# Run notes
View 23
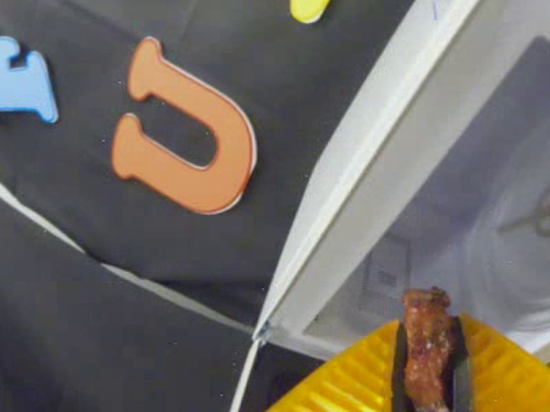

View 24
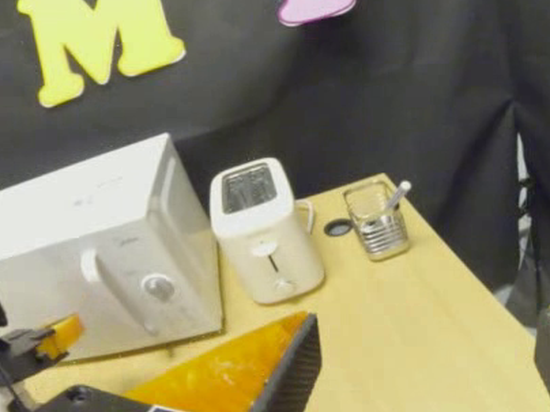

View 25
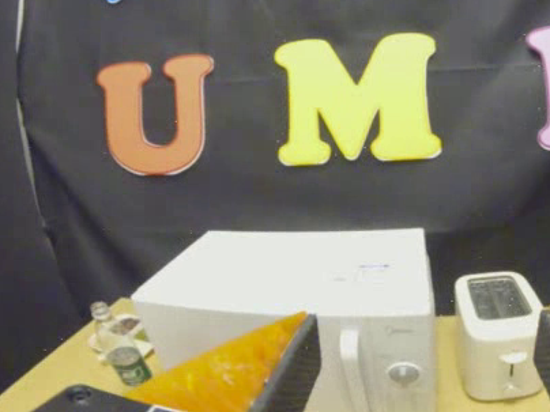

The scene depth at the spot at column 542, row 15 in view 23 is 11.9 centimeters.
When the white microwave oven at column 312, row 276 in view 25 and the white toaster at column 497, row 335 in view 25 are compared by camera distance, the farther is the white microwave oven.
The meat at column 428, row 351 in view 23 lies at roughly 11.3 centimeters from the camera.
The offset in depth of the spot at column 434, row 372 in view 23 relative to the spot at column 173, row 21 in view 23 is -54.1 centimeters.
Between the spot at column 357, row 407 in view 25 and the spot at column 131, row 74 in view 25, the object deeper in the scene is the spot at column 131, row 74 in view 25.
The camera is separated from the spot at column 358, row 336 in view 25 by 50.0 centimeters.
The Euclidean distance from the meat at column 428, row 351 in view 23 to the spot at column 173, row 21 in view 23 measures 69.1 centimeters.
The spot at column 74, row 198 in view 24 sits 61.5 centimeters from the camera.
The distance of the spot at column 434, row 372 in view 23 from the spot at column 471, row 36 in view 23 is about 12.9 centimeters.
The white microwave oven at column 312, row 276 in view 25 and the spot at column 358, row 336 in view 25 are 13.6 centimeters apart.
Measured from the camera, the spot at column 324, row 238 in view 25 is 75.7 centimeters away.
